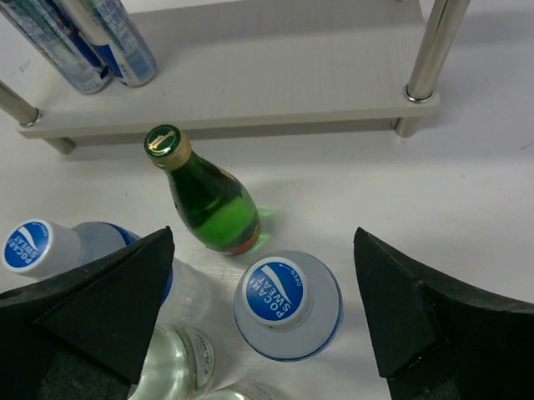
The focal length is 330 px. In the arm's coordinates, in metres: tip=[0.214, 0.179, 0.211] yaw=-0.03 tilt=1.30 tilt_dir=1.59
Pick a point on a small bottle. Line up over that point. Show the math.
Small bottle: pixel (288, 300)
Going straight down, the gripper lands at: (304, 298)
Offset right in the picture ~ 0.012 m, ignoring height (the point only appears left of the landing spot because of the viewpoint)
Offset up in the picture ~ -0.027 m
Picture right, in the arm's axes = (cos(yaw), sin(yaw)) = (cos(-0.03), sin(-0.03)) = (1.000, -0.030)
Picture up, in the arm's axes = (-sin(yaw), cos(yaw)) = (0.030, 1.000)
Move = offset right * picture right + offset up * picture up = 0.012 * (1.000, -0.030) + (-0.027) * (0.030, 1.000) = (0.011, -0.027) m
Target = tip + move = (0.214, 0.179) + (0.011, -0.027) = (0.225, 0.152) m
Length of the move = sqrt(0.011**2 + (-0.027)**2) = 0.029 m
Already lined up (within 0.02 m)? 0.029 >= 0.02, so no
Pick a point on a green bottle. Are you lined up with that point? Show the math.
Green bottle: pixel (214, 204)
Going straight down, the gripper lands at: (304, 298)
Offset right in the picture ~ -0.059 m
Offset up in the picture ~ 0.058 m
Picture right, in the arm's axes = (cos(yaw), sin(yaw)) = (cos(-0.03), sin(-0.03)) = (1.000, -0.030)
Picture up, in the arm's axes = (-sin(yaw), cos(yaw)) = (0.030, 1.000)
Move = offset right * picture right + offset up * picture up = -0.059 * (1.000, -0.030) + 0.058 * (0.030, 1.000) = (-0.057, 0.060) m
Target = tip + move = (0.214, 0.179) + (-0.057, 0.060) = (0.157, 0.239) m
Length of the move = sqrt((-0.057)**2 + 0.060**2) = 0.083 m
Lined up (within 0.02 m)? 0.083 >= 0.02, so no
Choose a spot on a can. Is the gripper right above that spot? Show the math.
Can: pixel (103, 20)
Going straight down, the gripper lands at: (304, 298)
Offset right in the picture ~ -0.177 m
Offset up in the picture ~ 0.249 m
Picture right, in the arm's axes = (cos(yaw), sin(yaw)) = (cos(-0.03), sin(-0.03)) = (1.000, -0.030)
Picture up, in the arm's axes = (-sin(yaw), cos(yaw)) = (0.030, 1.000)
Move = offset right * picture right + offset up * picture up = -0.177 * (1.000, -0.030) + 0.249 * (0.030, 1.000) = (-0.170, 0.254) m
Target = tip + move = (0.214, 0.179) + (-0.170, 0.254) = (0.044, 0.433) m
Length of the move = sqrt((-0.170)**2 + 0.254**2) = 0.306 m
Lined up (within 0.02 m)? 0.306 >= 0.02, so no
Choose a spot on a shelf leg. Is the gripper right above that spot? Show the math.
Shelf leg: pixel (447, 12)
Going straight down, the gripper lands at: (304, 298)
Offset right in the picture ~ 0.131 m
Offset up in the picture ~ 0.190 m
Picture right, in the arm's axes = (cos(yaw), sin(yaw)) = (cos(-0.03), sin(-0.03)) = (1.000, -0.030)
Picture up, in the arm's axes = (-sin(yaw), cos(yaw)) = (0.030, 1.000)
Move = offset right * picture right + offset up * picture up = 0.131 * (1.000, -0.030) + 0.190 * (0.030, 1.000) = (0.137, 0.186) m
Target = tip + move = (0.214, 0.179) + (0.137, 0.186) = (0.351, 0.365) m
Length of the move = sqrt(0.137**2 + 0.186**2) = 0.231 m
Lined up (within 0.02 m)? 0.231 >= 0.02, so no
